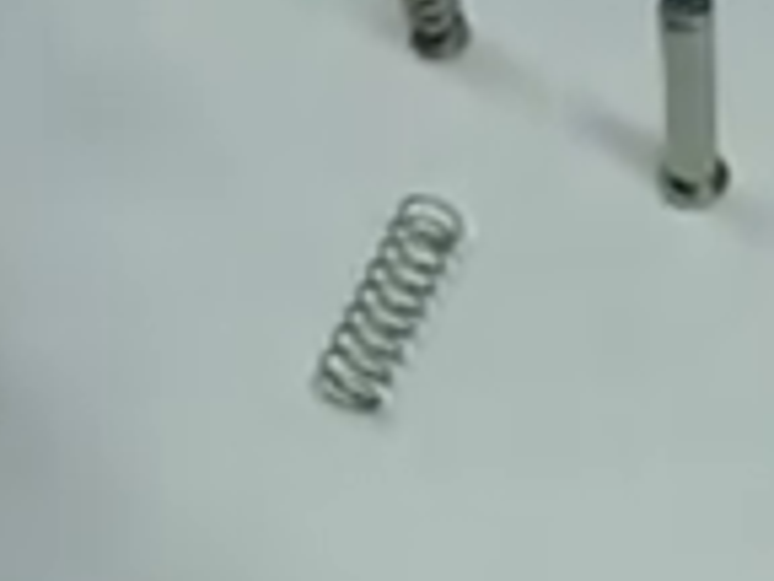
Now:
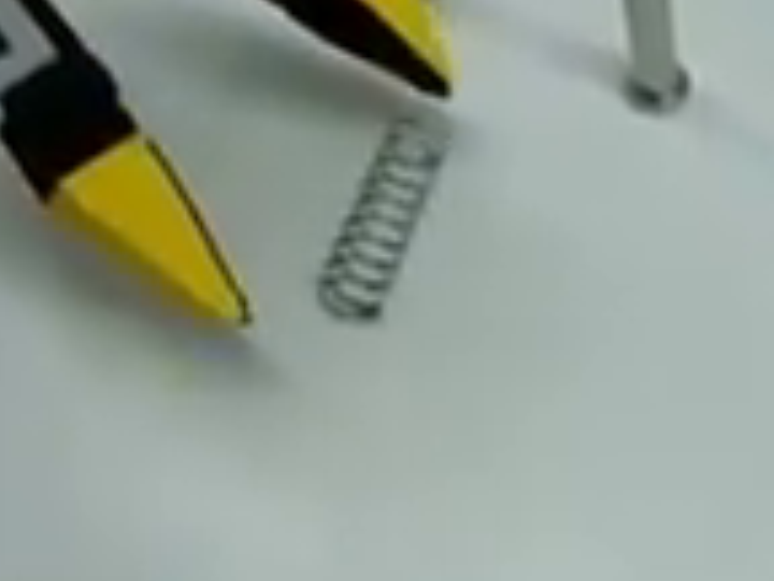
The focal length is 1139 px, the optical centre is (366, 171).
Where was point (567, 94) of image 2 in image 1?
[598, 172]
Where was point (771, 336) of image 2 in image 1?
out of view
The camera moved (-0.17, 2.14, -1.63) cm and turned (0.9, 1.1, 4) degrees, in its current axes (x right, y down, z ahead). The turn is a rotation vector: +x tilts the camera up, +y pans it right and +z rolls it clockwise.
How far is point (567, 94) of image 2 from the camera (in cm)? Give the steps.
Same point in image 1: (598, 172)
Lens distortion: small
With the camera's turn undone = (598, 172) rotated by (-0.9, -1.1, -4) degrees = (575, 174)
Parallax in y = 174 - 94 = 80 px
Pixels from centre = 174 - 171 = 3 px
Depth = (focal length · move down - pixels from centre · move ahead) / parallax = (1139 · 2.14 - 3 · (-1.63)) / 80 = (2437.46 - (-4.89)) / 80 = 2442.35 / 80 = 30.5 cm
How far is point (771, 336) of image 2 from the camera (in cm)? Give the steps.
Same point in image 1: out of view, so can't triangulate
Depth by eye ≈ 23.3 cm
